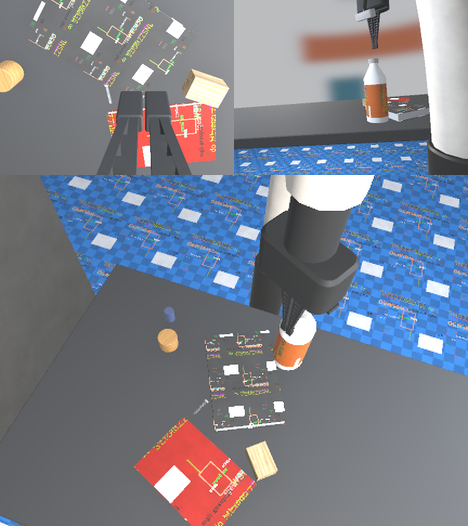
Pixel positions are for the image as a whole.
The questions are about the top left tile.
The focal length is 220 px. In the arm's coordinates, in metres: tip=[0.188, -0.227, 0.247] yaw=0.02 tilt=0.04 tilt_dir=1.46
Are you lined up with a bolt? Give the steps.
Bolt: pixel (108, 93)
Spot straight below the gripper: (143, 16)
Error right in the picture: about -0.059 m
Error up in the picture: about -0.130 m
Picture right, in the arm's axes = (cos(yaw), sin(yaw)) = (cos(0.02), sin(0.02)) = (1.000, 0.020)
Picture up, in the arm's axes = (-sin(yaw), cos(yaw)) = (-0.020, 1.000)
Move = error right * picture right + error up * picture up = -0.059 * (1.000, 0.020) + (-0.130) * (-0.020, 1.000) = (-0.056, -0.131) m
Goal = tip + move = (0.188, -0.227) + (-0.056, -0.131) = (0.132, -0.358) m
Length of the move = sqrt((-0.056)^2 + (-0.131)^2) = 0.142 m
Lined up (within 0.02 m)? 0.142 >= 0.02, so no
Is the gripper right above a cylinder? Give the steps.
Cylinder: pixel (4, 76)
Spot straight below the gripper: (143, 16)
Error right in the picture: about -0.205 m
Error up in the picture: about -0.084 m
Picture right, in the arm's axes = (cos(yaw), sin(yaw)) = (cos(0.02), sin(0.02)) = (1.000, 0.020)
Picture up, in the arm's axes = (-sin(yaw), cos(yaw)) = (-0.020, 1.000)
Move = error right * picture right + error up * picture up = -0.205 * (1.000, 0.020) + (-0.084) * (-0.020, 1.000) = (-0.203, -0.088) m
Goal = tip + move = (0.188, -0.227) + (-0.203, -0.088) = (-0.015, -0.315) m
Length of the move = sqrt((-0.203)^2 + (-0.088)^2) = 0.221 m
Lined up (within 0.02 m)? 0.221 >= 0.02, so no
